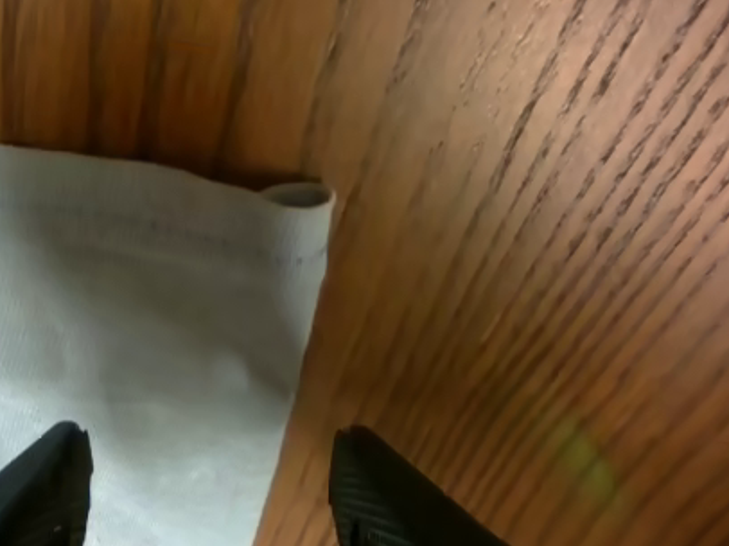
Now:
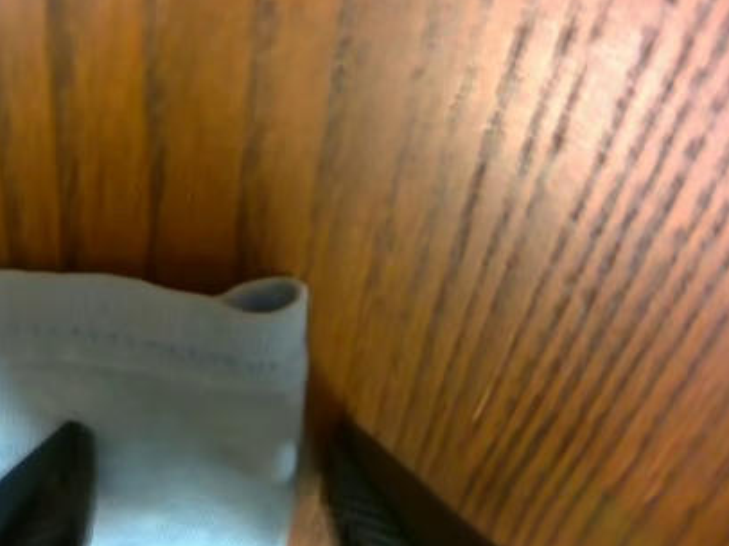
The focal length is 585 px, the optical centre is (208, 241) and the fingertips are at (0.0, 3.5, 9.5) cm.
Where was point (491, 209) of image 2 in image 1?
[532, 145]
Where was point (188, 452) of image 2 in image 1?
[205, 342]
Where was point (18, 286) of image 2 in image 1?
[67, 168]
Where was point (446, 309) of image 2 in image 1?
[475, 235]
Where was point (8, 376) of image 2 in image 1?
[44, 255]
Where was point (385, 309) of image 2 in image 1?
[421, 228]
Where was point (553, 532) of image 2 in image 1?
[530, 453]
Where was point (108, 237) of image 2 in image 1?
[181, 133]
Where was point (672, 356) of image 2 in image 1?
[663, 297]
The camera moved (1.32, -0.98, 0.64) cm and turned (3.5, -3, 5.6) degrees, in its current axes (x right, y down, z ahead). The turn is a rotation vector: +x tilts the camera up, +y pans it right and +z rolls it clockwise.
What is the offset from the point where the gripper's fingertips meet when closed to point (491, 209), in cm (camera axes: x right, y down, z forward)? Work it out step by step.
Match in image 1: (532, 145)
Lens distortion: small
Corrected for the turn = (532, 145) rotated by (-3.5, 3, -5.6) degrees = (560, 146)
Shift in x = 560 − 491 = 69 px
Pixels from centre = 560 − 208 = 352 px
Depth = (focal length × move right − pixels from centre × move ahead) ÷ shift = (585 × 1.32 − 352 × 0.64) ÷ 69 = (772.2 − 225.28) ÷ 69 = 546.92 ÷ 69 = 7.9 cm
Right of the camera = (x − centre x) × depth ÷ focal length = (491 − 208) × 7.9 ÷ 585 = 3.8 cm
Down from the camera = (y − centre y) × depth ÷ focal length = (209 − 241) × 7.9 ÷ 585 = -0.4 cm
Offset = (right, down, depth) − fingertips = (3.8, -0.4, 7.9) − (0.0, 3.5, 9.5) = (3.8, -3.9, -1.6) cm
Is that point where the fingertips would close? no
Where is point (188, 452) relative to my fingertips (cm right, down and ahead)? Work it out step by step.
Match in image 1: (205, 342)
Lens distortion: small
Corrected for the turn = (205, 342) rotated by (-3.5, 3, -5.6) degrees = (248, 378)
Shift in y = 378 − 452 = -74 px
Pixels from centre = 378 − 241 = 137 px
Depth = (focal length × move down − pixels from centre × move ahead) ÷ shift = (585 × (-0.98) − 137 × 0.64) ÷ (-74) = (-573.3 − 87.68) ÷ (-74) = -660.98 ÷ (-74) = 8.9 cm
Right of the camera = (x − centre x) × depth ÷ focal length = (188 − 208) × 8.9 ÷ 585 = -0.3 cm
Down from the camera = (y − centre y) × depth ÷ focal length = (452 − 241) × 8.9 ÷ 585 = 3.2 cm
Offset = (right, down, depth) − fingertips = (-0.3, 3.2, 8.9) − (0.0, 3.5, 9.5) = (-0.3, -0.3, -0.6) cm
Is that point where the fingertips would close? yes
